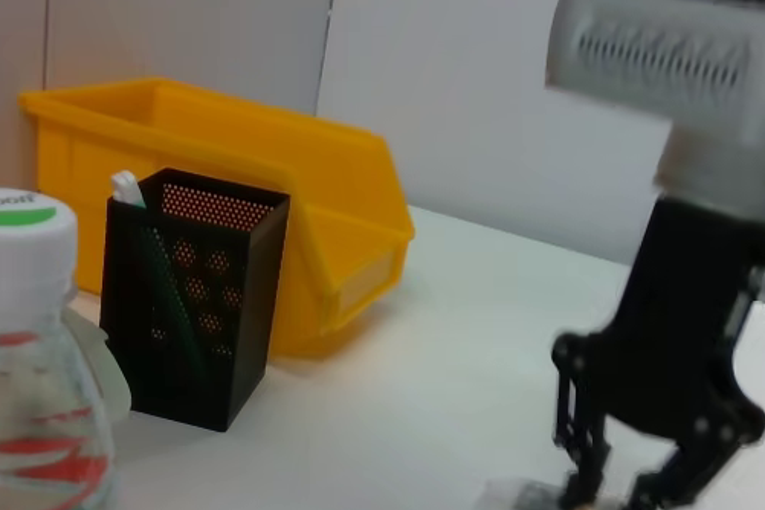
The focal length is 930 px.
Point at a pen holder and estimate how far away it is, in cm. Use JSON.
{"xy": [193, 260], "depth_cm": 44.0}
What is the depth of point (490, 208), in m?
0.929
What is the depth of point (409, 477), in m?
0.461
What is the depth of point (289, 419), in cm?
49.4
